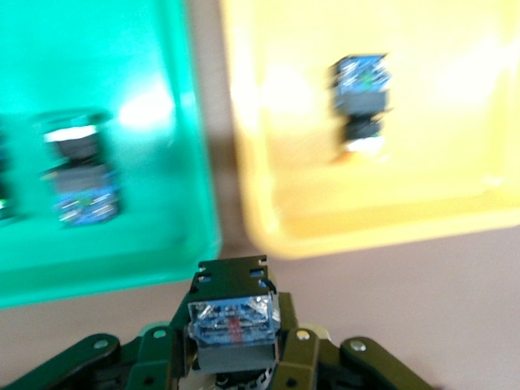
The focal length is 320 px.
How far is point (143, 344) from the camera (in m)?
0.11
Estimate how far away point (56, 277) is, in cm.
24.0
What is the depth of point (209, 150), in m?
0.25
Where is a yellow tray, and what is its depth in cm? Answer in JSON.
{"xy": [443, 178], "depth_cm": 28.2}
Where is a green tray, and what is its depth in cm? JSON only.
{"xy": [116, 56], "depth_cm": 22.3}
